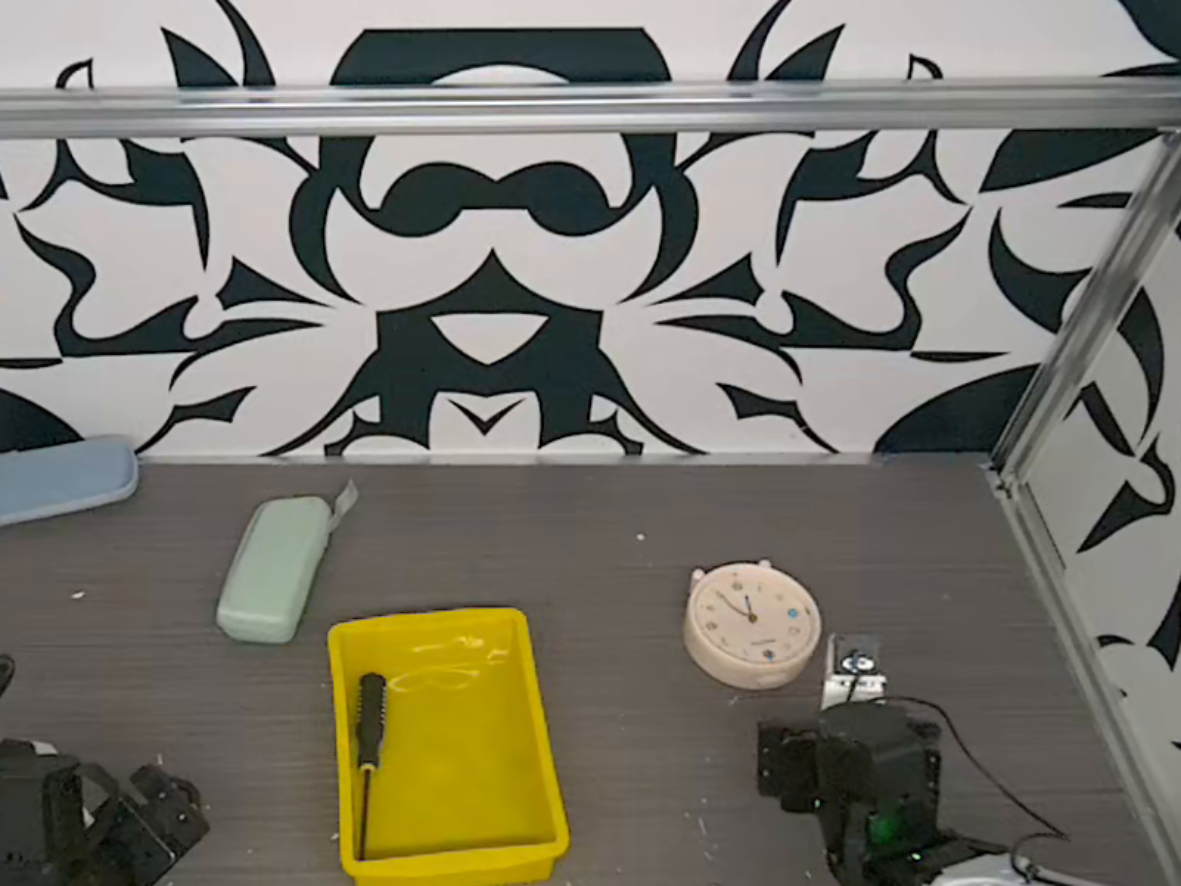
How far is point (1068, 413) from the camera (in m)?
1.191
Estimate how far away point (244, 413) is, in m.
1.239
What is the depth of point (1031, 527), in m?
1.246
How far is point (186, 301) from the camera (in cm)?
113.3
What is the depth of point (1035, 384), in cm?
120.0
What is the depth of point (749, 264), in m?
1.100
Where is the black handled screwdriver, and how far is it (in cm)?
(373, 684), 102.6 cm
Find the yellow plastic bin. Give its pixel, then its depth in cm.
(444, 751), 101.6 cm
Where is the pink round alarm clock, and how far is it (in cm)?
(748, 622), 107.0 cm
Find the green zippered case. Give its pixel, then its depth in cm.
(270, 583), 108.5 cm
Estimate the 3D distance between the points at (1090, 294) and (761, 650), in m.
0.494
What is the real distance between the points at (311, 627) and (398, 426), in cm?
28.4
